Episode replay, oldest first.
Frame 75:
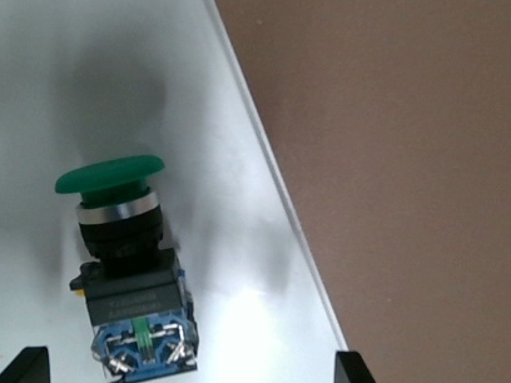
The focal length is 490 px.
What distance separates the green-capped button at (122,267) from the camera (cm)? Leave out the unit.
20.5
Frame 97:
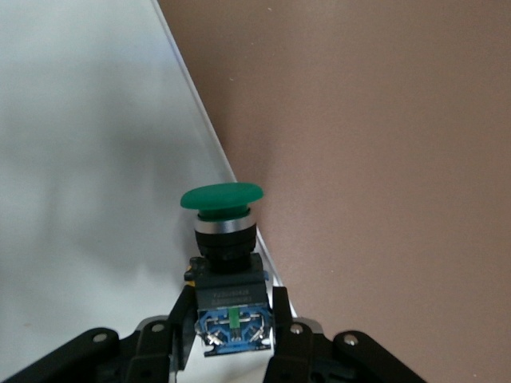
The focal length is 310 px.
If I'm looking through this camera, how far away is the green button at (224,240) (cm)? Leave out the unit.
14.6
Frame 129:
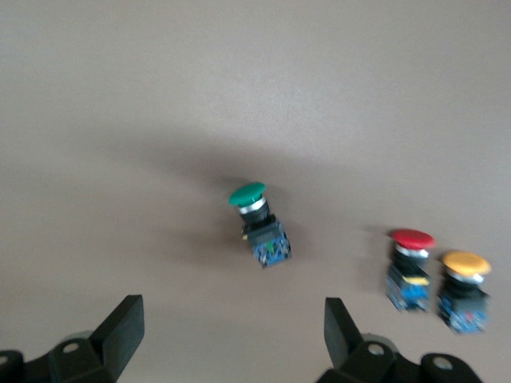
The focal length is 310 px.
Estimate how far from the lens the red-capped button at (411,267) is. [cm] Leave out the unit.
30.7
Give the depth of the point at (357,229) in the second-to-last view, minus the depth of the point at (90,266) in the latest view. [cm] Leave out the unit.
-7.4
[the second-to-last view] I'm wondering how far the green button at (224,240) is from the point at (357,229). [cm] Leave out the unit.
14.5
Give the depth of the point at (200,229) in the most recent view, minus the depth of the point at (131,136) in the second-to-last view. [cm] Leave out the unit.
11.3
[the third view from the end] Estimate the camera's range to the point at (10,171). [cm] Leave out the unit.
22.8
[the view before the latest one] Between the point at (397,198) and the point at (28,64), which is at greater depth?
point at (397,198)
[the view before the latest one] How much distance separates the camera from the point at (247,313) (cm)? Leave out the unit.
14.2
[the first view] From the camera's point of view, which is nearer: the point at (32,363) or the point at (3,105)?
point at (32,363)
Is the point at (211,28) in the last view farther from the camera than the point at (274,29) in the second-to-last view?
Yes.
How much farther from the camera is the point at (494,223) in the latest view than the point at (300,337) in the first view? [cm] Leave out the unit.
6.0
